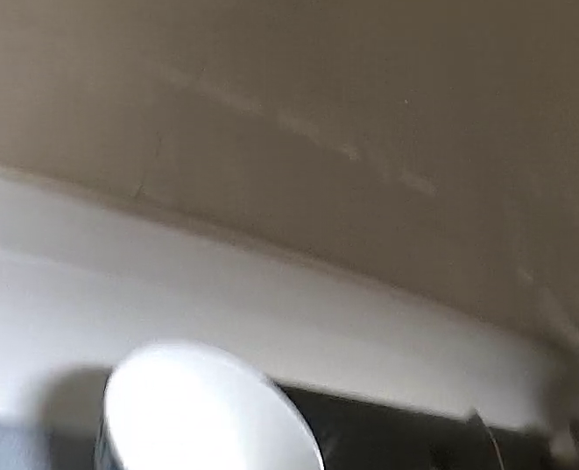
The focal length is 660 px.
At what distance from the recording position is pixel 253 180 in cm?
46.1

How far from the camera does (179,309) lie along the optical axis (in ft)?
1.50

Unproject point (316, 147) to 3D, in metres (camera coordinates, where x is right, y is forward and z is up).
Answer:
(0.020, 0.466, 0.062)

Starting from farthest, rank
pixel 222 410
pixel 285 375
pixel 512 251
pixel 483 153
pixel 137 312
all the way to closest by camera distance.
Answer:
pixel 512 251, pixel 483 153, pixel 285 375, pixel 137 312, pixel 222 410

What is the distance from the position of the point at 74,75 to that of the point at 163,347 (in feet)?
0.57

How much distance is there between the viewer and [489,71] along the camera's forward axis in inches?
18.81

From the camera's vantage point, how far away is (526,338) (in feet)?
2.37

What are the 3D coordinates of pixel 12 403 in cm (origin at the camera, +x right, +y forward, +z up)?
(-14.0, 30.7, -8.4)

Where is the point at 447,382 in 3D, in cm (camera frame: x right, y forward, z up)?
(15.7, 62.3, -13.6)

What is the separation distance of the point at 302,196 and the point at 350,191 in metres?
0.04

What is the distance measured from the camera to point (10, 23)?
33.4 centimetres

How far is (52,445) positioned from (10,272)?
14.0 centimetres

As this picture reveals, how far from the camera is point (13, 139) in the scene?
376mm

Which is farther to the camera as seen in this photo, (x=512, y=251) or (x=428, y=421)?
(x=512, y=251)

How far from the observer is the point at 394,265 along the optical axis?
566 millimetres

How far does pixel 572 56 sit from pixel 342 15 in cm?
21.6

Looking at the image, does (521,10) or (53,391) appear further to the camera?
(521,10)

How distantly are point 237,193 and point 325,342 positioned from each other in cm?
15.1

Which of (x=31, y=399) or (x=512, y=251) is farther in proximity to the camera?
(x=512, y=251)

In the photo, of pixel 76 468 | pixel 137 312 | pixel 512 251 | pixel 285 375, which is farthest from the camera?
pixel 512 251

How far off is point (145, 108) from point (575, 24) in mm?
342

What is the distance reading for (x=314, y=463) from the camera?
31.4 cm

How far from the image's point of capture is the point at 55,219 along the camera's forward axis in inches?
15.88
